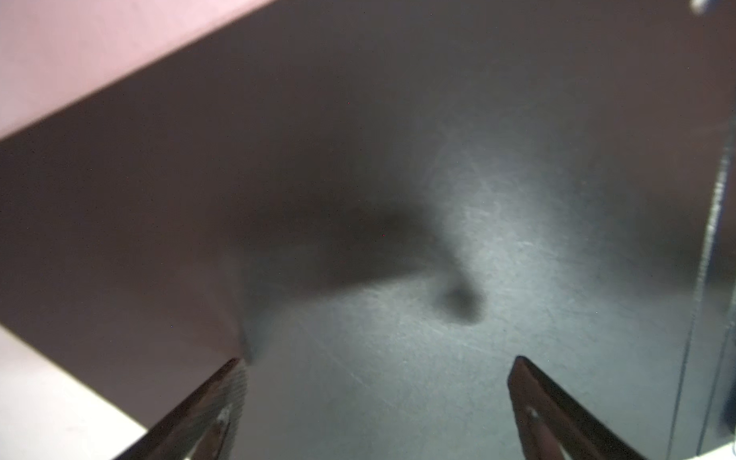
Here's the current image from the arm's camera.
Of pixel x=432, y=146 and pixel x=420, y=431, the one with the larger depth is pixel x=420, y=431.
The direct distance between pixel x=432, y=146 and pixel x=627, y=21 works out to 0.06 m.
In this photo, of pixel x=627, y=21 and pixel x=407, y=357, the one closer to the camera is pixel x=627, y=21.
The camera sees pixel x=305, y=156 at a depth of 0.08 m.
